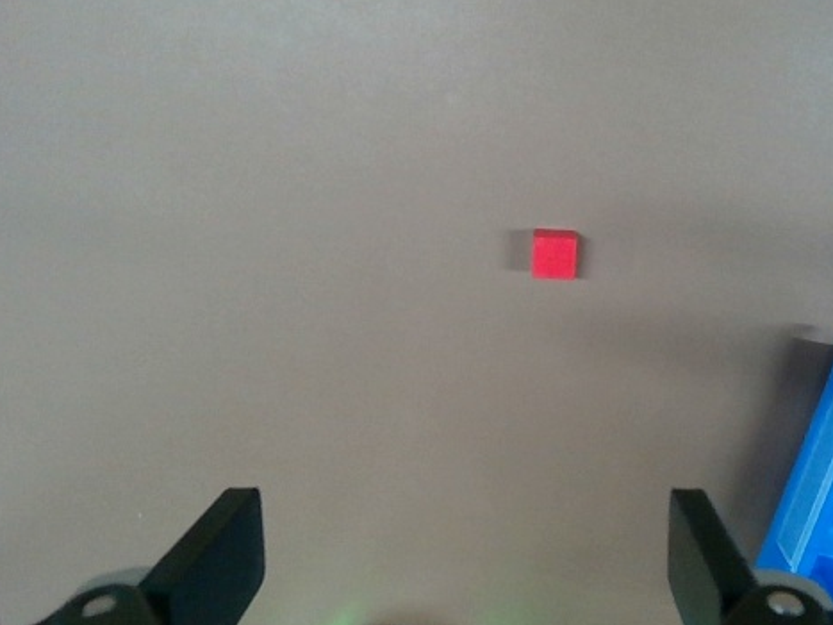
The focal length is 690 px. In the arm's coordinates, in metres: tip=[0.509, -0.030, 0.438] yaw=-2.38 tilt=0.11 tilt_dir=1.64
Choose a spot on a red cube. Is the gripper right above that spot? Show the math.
Red cube: at (553, 247)
Where the gripper would land: (534, 262)
Offset right in the picture ≈ 0.016 m
Offset up in the picture ≈ 0.012 m
Picture right, in the arm's axes = (cos(yaw), sin(yaw)) = (cos(-2.38), sin(-2.38)) = (-0.724, -0.690)
Picture up, in the arm's axes = (-sin(yaw), cos(yaw)) = (0.690, -0.724)
Move = offset right * picture right + offset up * picture up = 0.016 * (-0.724, -0.690) + 0.012 * (0.690, -0.724) = (-0.003, -0.020) m
Target = tip + move = (0.509, -0.030) + (-0.003, -0.020) = (0.506, -0.050) m
Distance to move = sqrt((-0.003)^2 + (-0.020)^2) = 0.02022 m
Lined up (within 0.02 m)? 0.02022 >= 0.02, so no
